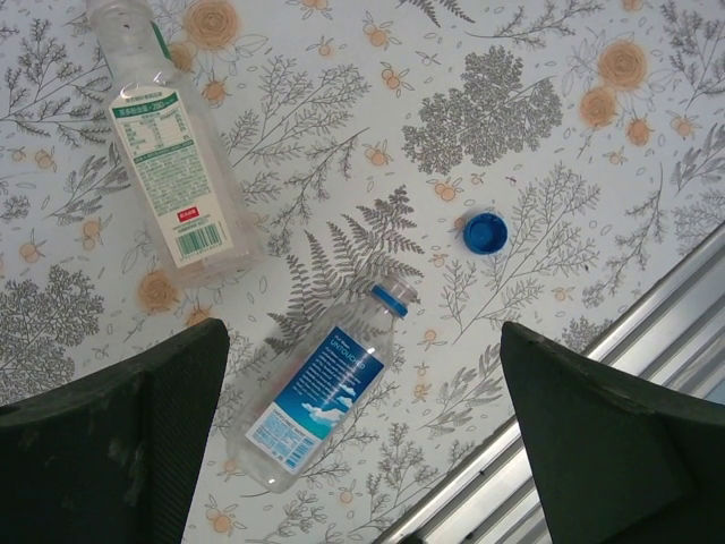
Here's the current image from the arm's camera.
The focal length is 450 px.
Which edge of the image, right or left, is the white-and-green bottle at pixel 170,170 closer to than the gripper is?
Left.
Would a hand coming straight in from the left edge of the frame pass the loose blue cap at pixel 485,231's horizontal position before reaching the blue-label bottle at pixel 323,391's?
No.
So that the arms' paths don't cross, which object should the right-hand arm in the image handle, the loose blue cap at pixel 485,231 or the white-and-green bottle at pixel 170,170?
The loose blue cap.
